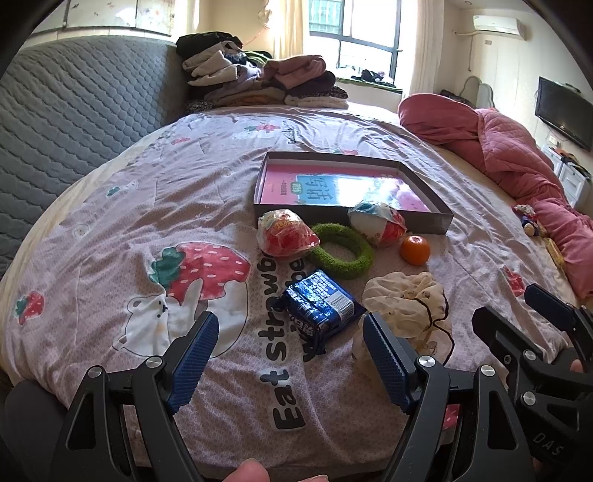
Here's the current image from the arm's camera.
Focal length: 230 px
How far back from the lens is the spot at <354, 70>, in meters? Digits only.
2.280
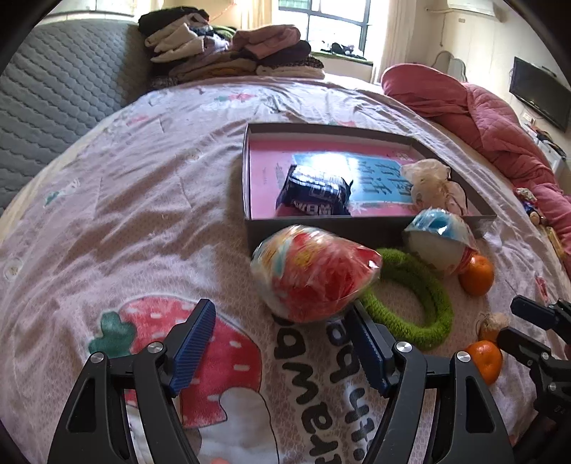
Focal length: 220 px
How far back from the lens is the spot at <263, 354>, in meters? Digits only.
0.112
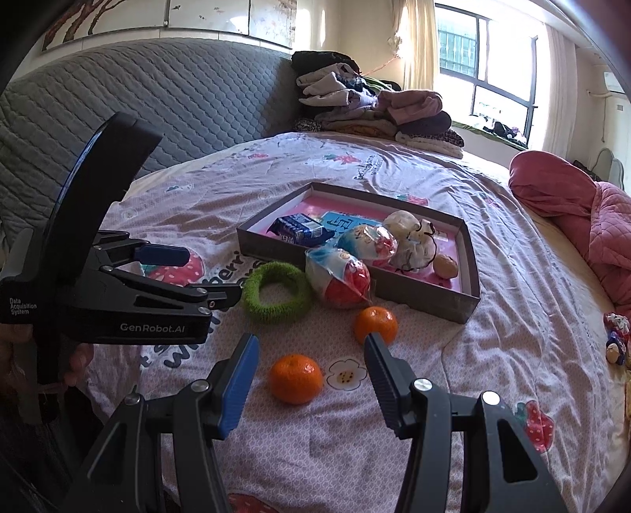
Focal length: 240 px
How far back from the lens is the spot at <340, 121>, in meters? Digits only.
1.197
